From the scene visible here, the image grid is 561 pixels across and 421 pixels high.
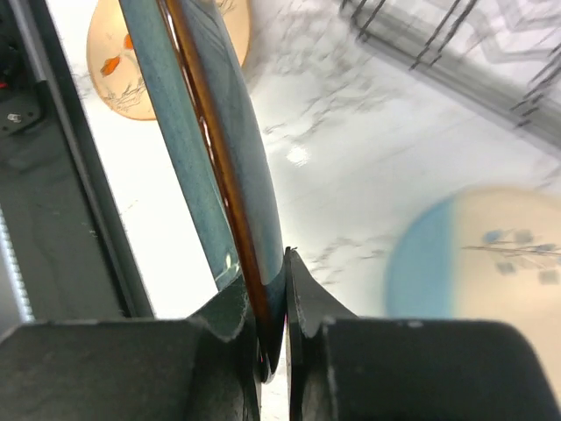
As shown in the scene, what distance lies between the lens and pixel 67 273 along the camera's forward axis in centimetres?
40.5

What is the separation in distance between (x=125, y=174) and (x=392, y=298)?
32.7 centimetres

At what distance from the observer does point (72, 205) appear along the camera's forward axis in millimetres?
413

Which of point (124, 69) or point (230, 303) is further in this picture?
point (124, 69)

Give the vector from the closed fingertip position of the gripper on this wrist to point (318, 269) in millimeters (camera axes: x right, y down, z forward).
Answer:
(43, 39, 203)

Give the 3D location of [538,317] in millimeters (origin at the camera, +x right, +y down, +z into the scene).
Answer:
(231, 94, 301)

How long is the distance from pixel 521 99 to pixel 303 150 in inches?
8.45

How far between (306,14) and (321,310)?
37.9 cm

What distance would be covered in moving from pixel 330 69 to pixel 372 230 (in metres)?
0.18

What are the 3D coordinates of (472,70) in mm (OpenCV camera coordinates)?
(193, -140, 337)

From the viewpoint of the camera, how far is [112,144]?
413mm

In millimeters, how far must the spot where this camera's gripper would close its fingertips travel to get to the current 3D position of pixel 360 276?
216

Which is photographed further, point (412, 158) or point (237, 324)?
point (412, 158)

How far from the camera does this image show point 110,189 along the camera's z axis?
0.41 meters

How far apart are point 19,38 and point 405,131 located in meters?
0.50

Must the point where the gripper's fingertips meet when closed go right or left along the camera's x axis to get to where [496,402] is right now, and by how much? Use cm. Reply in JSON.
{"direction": "right", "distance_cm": 2.1}

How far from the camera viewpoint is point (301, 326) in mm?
72

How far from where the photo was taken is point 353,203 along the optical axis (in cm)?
35.0

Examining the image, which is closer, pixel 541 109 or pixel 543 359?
pixel 543 359

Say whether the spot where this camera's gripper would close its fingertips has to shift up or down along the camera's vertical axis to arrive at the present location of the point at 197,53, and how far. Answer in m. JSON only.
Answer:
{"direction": "up", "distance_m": 0.062}

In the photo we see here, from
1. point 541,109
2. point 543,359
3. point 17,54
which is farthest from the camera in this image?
point 17,54

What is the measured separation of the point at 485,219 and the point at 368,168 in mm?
118

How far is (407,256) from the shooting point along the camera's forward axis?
0.33 metres

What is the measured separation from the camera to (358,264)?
345 mm

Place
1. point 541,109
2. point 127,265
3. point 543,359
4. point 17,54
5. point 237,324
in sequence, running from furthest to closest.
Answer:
1. point 17,54
2. point 127,265
3. point 541,109
4. point 543,359
5. point 237,324

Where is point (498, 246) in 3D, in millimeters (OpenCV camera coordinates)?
(203, 32, 314)

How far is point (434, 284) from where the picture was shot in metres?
0.32
